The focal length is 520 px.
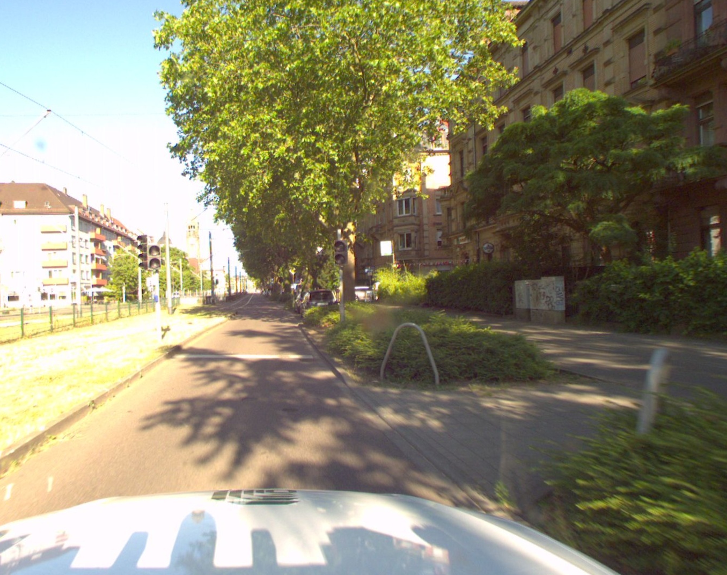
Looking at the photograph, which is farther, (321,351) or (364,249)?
(364,249)

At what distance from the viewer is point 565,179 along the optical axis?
16.1 meters

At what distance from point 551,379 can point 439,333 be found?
6.70ft

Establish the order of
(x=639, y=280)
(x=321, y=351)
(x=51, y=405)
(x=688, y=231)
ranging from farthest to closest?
1. (x=688, y=231)
2. (x=639, y=280)
3. (x=321, y=351)
4. (x=51, y=405)

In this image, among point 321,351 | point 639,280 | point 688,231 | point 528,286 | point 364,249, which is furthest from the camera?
point 364,249

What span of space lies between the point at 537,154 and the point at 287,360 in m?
9.78

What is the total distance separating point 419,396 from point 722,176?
15960 millimetres

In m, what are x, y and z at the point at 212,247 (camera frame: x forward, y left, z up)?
(52.88, 16.15, 4.16)

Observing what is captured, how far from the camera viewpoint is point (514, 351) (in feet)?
29.8

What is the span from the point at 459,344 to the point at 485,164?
10796 millimetres

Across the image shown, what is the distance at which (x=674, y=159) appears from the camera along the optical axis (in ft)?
53.1

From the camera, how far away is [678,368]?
9.51m

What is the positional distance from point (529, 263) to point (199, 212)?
21318 millimetres

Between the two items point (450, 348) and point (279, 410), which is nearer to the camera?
point (279, 410)

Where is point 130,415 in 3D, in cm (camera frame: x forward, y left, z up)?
(594, 288, -156)

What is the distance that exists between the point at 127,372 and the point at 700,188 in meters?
20.6

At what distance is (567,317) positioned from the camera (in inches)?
717

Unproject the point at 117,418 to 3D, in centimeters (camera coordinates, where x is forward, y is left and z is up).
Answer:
(573, 296, -155)

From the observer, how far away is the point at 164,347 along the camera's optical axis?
1188 cm

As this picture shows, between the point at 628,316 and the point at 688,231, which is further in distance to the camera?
the point at 688,231

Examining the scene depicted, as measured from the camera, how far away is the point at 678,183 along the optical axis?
20.5 meters

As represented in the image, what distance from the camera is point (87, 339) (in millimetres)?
15064

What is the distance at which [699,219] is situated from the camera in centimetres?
2154
